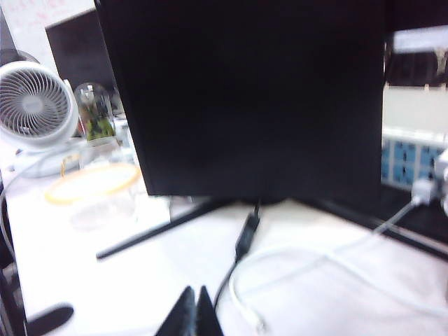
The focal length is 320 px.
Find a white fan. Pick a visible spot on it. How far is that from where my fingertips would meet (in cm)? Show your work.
Where the fingertips would meet: at (198, 290), depth ≈ 9.6 cm
White fan: at (39, 115), depth ≈ 85.0 cm
Ahead = object depth − fingertip depth = 85.0 − 9.6 = 75.4 cm
Right of the fingertips ≈ -49.2 cm
Down from the fingertips ≈ -17.3 cm
Distance = √(ahead² + right² + down²) = √(75.4² + (-49.2)² + (-17.3)²) = 91.7 cm
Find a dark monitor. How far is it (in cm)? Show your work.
Location: (253, 98)
Edges: (122, 99), (381, 99)
Apparent size = 381 − 122 = 259 px
Real size ≈ 35.0 cm
Distance from the camera = focal length × real size / apparent size = 320 × 35.0 / 259 = 43.2 cm
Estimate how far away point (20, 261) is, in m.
0.497
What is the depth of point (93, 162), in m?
0.887
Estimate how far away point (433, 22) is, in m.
0.317
